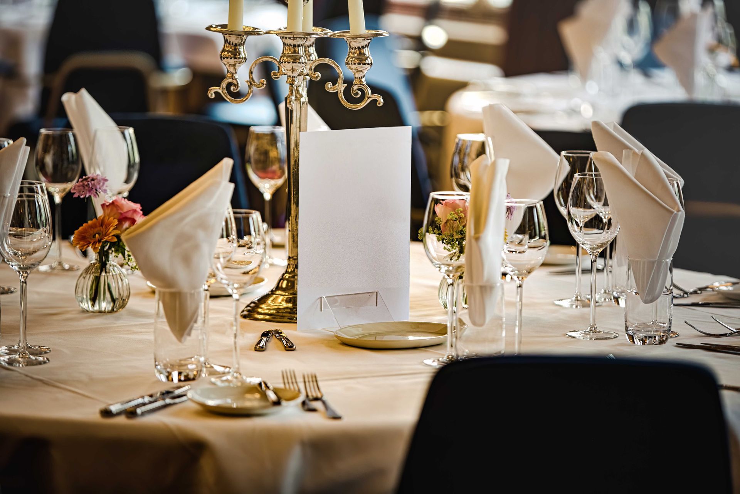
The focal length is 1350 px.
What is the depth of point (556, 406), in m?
1.289
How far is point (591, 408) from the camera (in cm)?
129.2
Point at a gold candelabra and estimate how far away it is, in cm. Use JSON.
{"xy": [295, 120], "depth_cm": 187.5}
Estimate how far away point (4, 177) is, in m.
1.737
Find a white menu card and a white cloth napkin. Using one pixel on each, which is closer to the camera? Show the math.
White menu card: pixel (354, 219), depth ≈ 178.1 cm
White cloth napkin: pixel (182, 244), depth ≈ 155.8 cm
Compare the depths: 155.8 < 178.1
Answer: white cloth napkin
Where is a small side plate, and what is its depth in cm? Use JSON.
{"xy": [393, 334], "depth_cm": 174.5}
